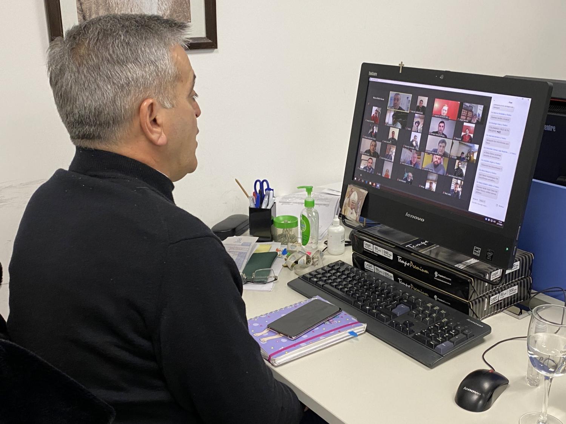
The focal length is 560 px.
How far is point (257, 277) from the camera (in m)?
1.56
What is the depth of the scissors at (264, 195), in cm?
198.9
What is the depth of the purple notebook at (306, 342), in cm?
124.5
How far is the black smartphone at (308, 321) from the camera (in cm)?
130.3
